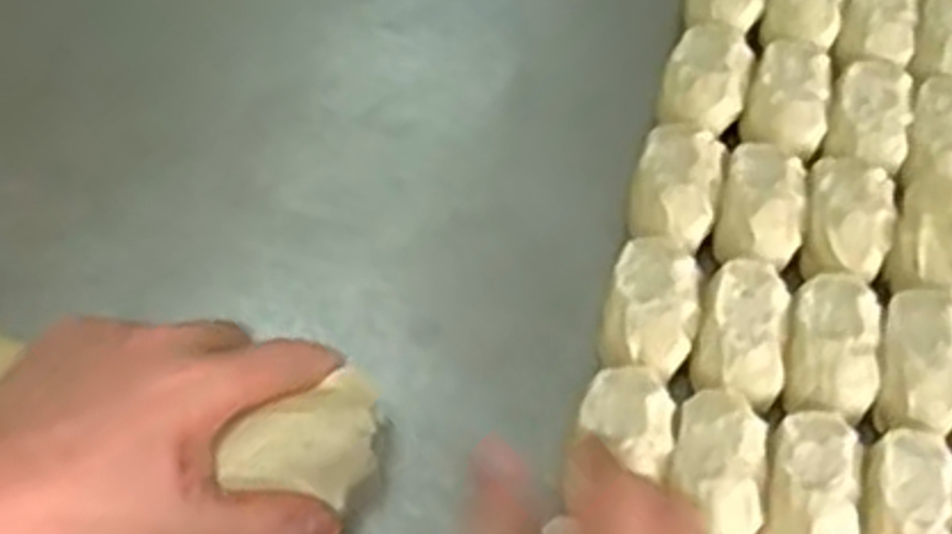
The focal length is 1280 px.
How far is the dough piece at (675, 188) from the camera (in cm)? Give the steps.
Edges: (689, 128), (661, 238)
Physical size ≈ 5.7 cm
Size in pixels = √((689 - 661)² + (238 - 128)²) = 114 px
Distance from the camera = focal length · physical size / size in pixels = 1280 · 5.7 / 114 = 64.0 cm
